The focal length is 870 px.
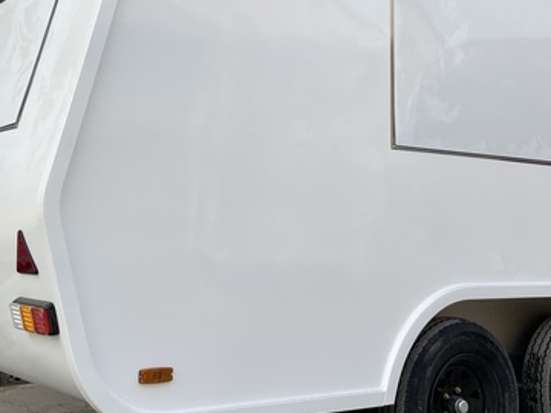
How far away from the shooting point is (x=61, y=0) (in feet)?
13.3

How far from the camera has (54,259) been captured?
3.39 meters

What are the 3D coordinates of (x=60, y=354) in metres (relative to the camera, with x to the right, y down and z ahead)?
(-0.84, 0.57, 3.49)

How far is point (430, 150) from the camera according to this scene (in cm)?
446

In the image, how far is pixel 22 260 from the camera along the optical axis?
3.63 m

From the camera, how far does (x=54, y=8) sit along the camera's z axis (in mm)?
4107

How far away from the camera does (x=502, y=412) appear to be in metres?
4.80

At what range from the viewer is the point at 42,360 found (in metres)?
3.69

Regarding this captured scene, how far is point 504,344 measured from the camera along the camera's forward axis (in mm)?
5205

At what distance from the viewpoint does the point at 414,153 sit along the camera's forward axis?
4.39 metres

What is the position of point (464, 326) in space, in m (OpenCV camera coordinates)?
(0.98, 0.61, 4.58)
